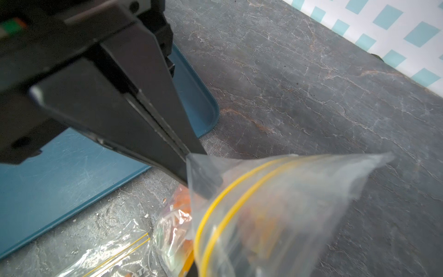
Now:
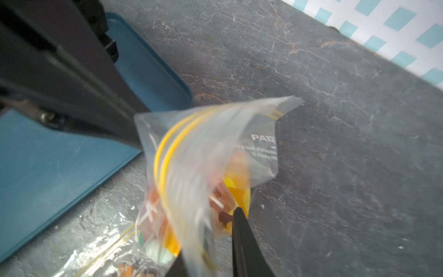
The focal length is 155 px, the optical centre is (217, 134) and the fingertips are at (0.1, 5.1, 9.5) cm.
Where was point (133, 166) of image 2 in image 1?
[153, 173]
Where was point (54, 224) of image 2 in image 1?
[73, 217]
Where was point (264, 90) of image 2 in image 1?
[293, 114]
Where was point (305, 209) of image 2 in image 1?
[329, 256]
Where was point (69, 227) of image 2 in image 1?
[85, 223]
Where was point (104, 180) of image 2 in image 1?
[124, 182]
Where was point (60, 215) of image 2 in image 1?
[79, 210]
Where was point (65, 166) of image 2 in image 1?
[92, 161]
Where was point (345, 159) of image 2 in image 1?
[383, 206]
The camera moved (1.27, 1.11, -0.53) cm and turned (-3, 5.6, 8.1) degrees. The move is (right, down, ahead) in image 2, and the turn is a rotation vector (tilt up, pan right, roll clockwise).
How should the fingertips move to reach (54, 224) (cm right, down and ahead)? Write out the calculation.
Same point in image 1: (73, 217)
Lens distortion: small
With the camera's turn undone = (73, 217) rotated by (3, -5.6, -8.1) degrees = (61, 236)
Parallax in y = 236 - 224 = 12 px
Pixels from centre = 236 - 134 = 102 px
Depth = (focal length · move down - pixels from centre · move ahead) / parallax = (155 · 1.11 - 102 · (-0.53)) / 12 = (172.05 - (-54.06)) / 12 = 226.11 / 12 = 18.8 cm
Right of the camera ≈ -19.8 cm
Down from the camera ≈ 10.3 cm
Offset = (right, down, depth) - fingertips = (-19.8, 10.3, 18.8) - (0.1, 5.1, 9.5) = (-19.9, 5.2, 9.3) cm
If I closed now, would that point be between the fingertips? no
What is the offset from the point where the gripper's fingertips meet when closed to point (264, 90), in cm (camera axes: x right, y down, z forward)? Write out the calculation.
Same point in image 1: (293, 114)
Lens distortion: small
With the camera's turn undone = (293, 114) rotated by (3, -5.6, -8.1) degrees = (272, 98)
Parallax in x = 272 - 264 = 8 px, too small to triangulate
Estimated depth ≈ 26.3 cm
Right of the camera ≈ 7.8 cm
Down from the camera ≈ -6.9 cm
Offset = (right, down, depth) - fingertips = (7.8, -6.9, 26.3) - (0.1, 5.1, 9.5) = (7.7, -12.0, 16.8) cm
If I closed now, would that point be between the fingertips? no
